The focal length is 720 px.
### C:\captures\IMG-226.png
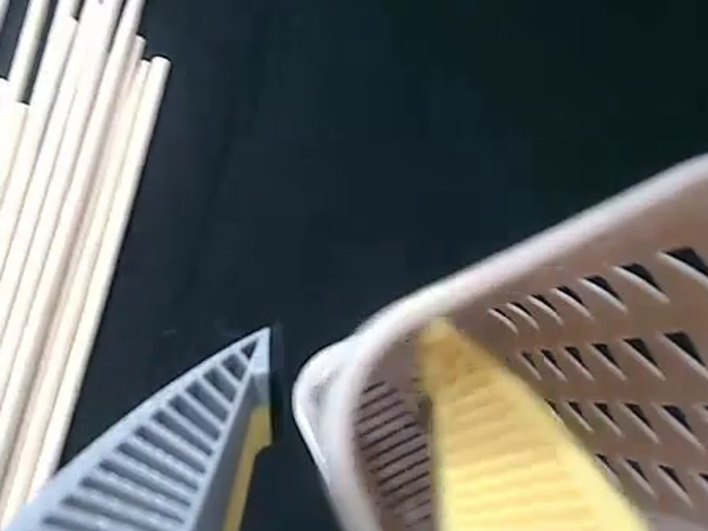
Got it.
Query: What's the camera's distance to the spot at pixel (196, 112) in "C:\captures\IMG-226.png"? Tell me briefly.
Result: Maybe 23 cm.
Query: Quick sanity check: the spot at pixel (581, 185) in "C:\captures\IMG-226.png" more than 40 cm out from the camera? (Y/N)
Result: N
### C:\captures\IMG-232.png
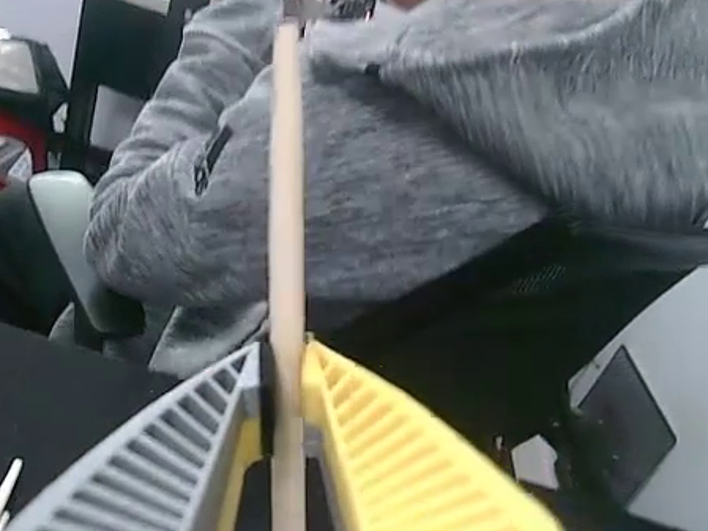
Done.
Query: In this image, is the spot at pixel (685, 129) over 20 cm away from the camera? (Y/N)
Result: Y
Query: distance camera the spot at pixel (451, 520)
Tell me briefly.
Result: Looks like 9 cm.
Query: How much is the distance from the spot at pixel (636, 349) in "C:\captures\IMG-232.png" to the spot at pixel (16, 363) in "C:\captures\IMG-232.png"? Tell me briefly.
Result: Approximately 138 cm.
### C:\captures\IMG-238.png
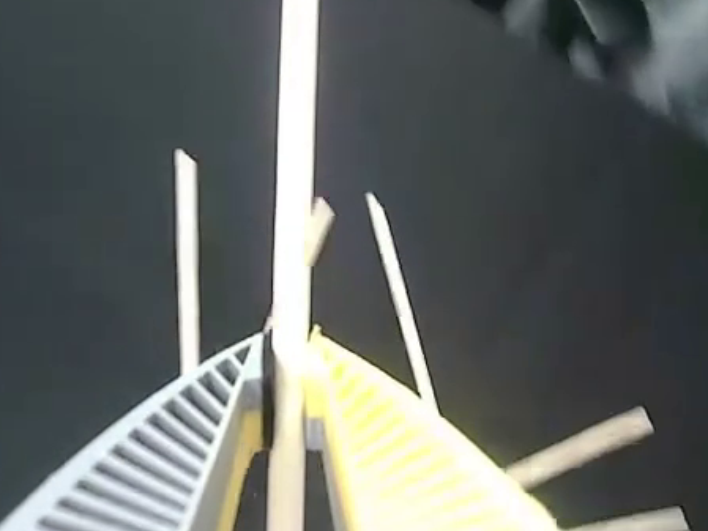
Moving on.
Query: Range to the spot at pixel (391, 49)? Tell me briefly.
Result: That's 45 cm.
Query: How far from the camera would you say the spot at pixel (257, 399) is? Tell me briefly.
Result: 12 cm.
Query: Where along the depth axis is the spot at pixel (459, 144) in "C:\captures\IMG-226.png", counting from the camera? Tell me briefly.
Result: About 25 cm.
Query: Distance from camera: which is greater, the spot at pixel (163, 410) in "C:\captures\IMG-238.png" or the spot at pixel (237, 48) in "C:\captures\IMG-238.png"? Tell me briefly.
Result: The spot at pixel (237, 48) in "C:\captures\IMG-238.png", it's more distant.
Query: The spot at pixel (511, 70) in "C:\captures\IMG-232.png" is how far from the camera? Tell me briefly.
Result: Somewhere near 43 cm.
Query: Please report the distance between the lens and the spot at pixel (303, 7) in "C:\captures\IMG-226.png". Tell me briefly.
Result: Maybe 24 cm.
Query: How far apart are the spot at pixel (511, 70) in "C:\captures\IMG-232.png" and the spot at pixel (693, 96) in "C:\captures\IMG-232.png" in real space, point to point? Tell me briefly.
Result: Just about 13 cm.
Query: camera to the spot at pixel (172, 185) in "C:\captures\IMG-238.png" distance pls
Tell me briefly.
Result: 40 cm from the camera.
